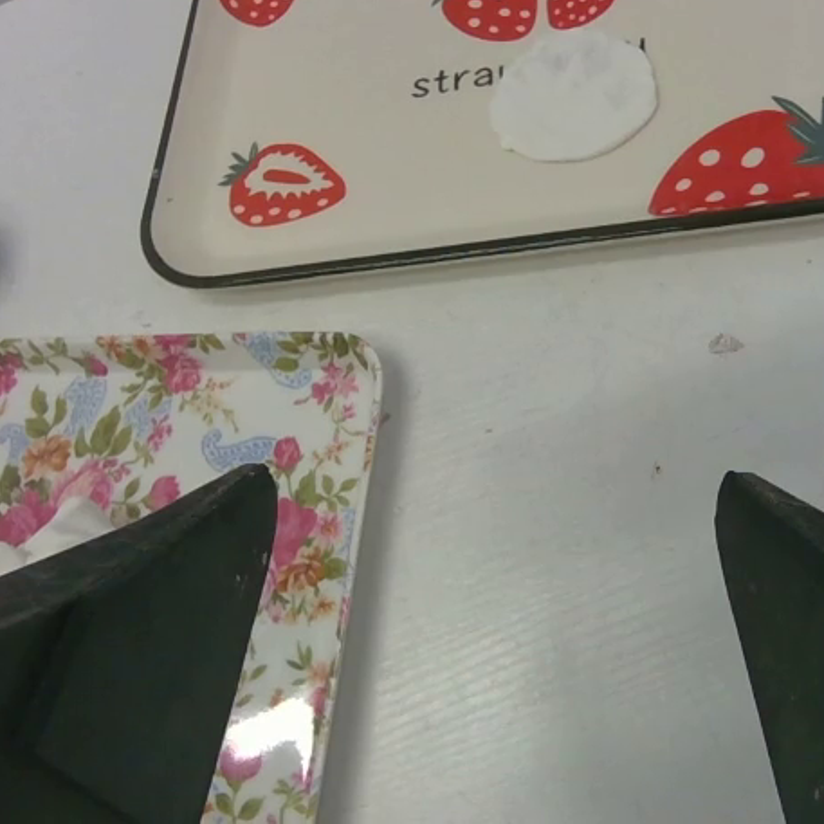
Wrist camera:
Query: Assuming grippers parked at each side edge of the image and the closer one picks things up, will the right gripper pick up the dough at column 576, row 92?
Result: yes
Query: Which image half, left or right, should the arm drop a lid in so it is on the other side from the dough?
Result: left
